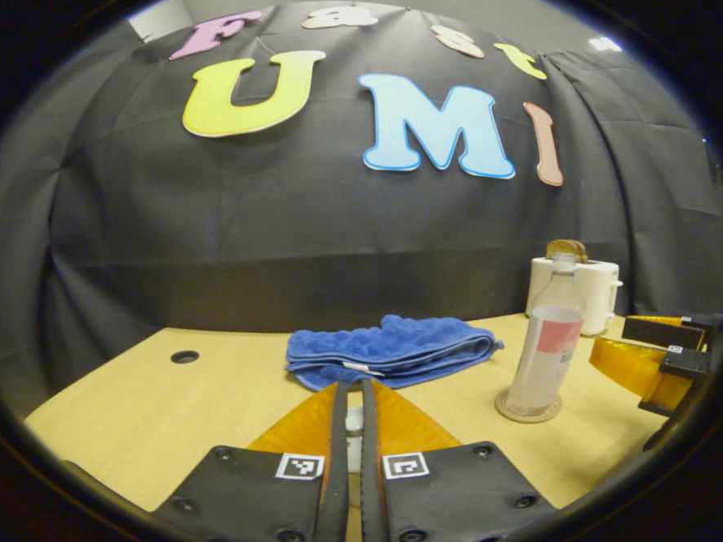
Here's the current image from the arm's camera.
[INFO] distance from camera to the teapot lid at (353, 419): 0.10 meters
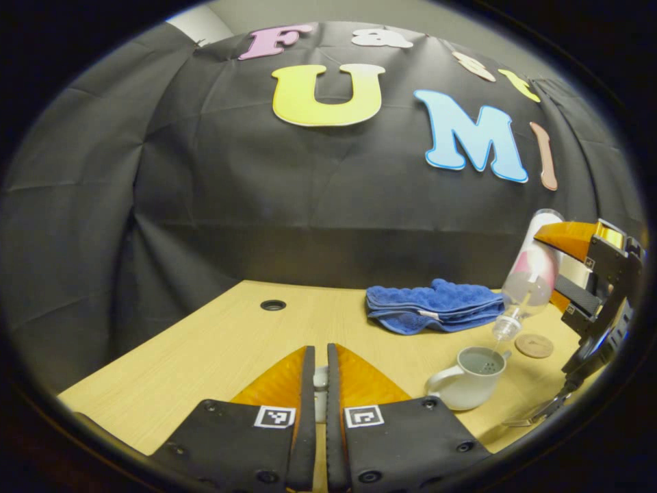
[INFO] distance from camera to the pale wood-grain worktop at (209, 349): 0.26 meters
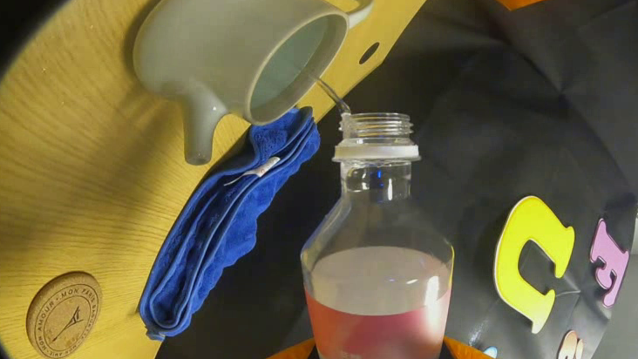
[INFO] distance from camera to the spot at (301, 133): 0.34 meters
